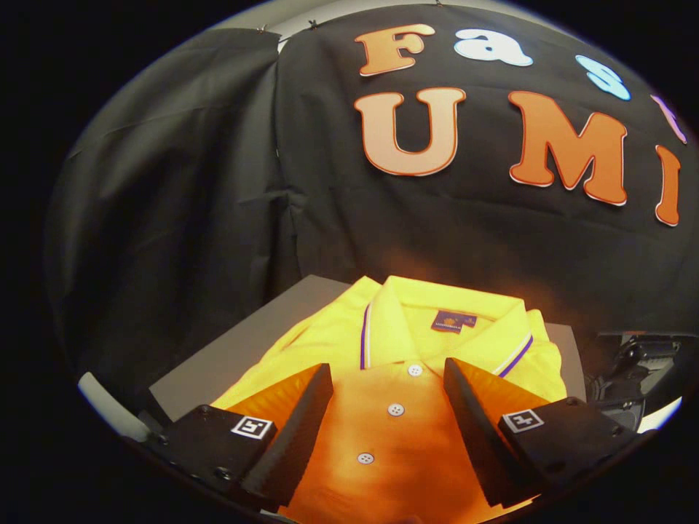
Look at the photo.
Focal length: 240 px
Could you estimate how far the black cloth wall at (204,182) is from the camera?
52.6 cm
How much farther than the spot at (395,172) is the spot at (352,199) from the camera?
11.8 cm
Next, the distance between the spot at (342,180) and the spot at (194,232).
49.9 cm
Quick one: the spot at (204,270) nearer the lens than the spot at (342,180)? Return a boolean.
true
